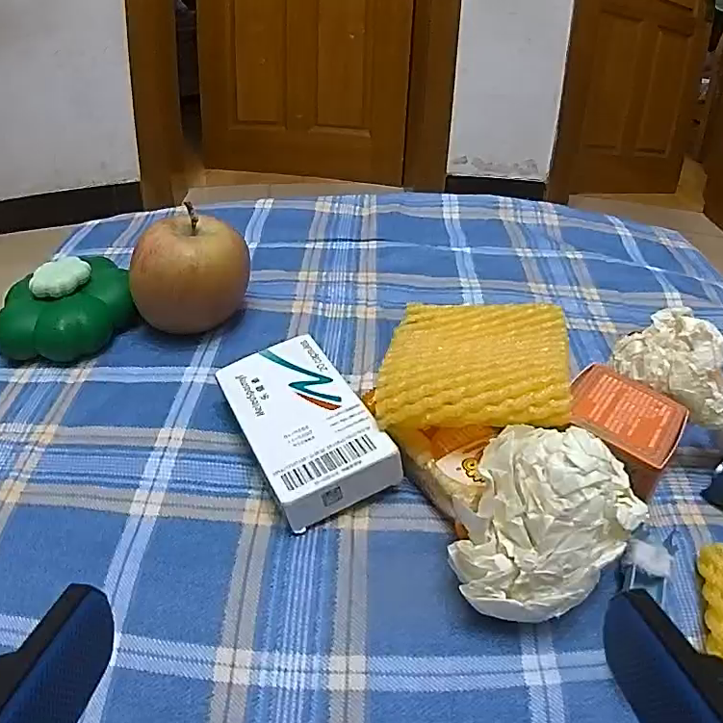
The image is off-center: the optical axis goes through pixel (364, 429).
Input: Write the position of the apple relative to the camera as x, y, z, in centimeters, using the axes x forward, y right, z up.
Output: [28.9, -8.8, 7.6]
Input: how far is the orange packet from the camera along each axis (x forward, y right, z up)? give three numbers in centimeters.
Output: [22.6, 3.3, -1.7]
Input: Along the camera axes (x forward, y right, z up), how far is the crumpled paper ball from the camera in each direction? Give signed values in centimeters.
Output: [17.5, 5.8, -3.1]
